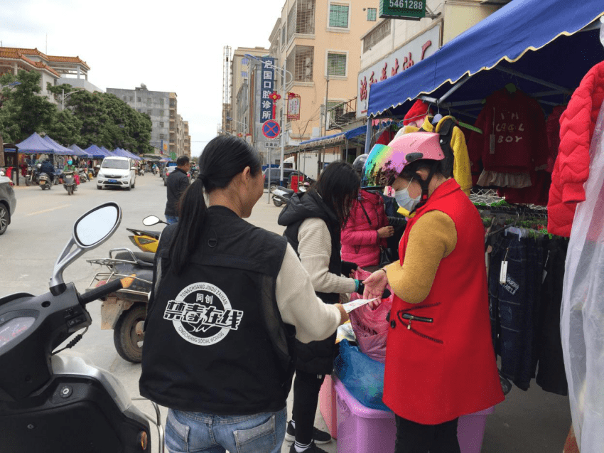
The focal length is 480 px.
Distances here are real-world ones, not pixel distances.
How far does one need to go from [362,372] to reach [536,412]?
1766mm

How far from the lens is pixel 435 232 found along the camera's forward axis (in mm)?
1985

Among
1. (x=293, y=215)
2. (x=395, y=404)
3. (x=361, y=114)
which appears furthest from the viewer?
(x=361, y=114)

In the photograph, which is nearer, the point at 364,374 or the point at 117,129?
the point at 364,374

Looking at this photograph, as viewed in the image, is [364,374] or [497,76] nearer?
[364,374]

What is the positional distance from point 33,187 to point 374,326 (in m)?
29.7

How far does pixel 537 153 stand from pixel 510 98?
1.79ft

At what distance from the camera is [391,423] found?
8.76 feet

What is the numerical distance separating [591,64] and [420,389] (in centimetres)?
323

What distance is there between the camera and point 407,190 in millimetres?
2271

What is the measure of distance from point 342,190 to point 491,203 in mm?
2427

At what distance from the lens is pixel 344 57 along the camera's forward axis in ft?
125

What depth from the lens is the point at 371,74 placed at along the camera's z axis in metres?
16.7

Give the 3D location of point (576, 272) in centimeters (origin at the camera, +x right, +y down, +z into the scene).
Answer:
(105, 18, 185)

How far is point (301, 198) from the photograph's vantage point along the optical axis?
277 centimetres

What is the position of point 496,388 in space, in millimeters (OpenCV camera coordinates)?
(899, 749, 2230)

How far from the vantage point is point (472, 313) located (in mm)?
2062

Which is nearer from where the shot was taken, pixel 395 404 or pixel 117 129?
pixel 395 404

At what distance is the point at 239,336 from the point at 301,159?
41.0 metres

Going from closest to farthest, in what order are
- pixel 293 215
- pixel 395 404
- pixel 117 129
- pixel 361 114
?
pixel 395 404
pixel 293 215
pixel 361 114
pixel 117 129

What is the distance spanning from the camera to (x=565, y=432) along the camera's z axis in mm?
3391

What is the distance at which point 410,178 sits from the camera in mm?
2260

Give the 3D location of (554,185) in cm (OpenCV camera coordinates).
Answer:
(106, -17, 203)
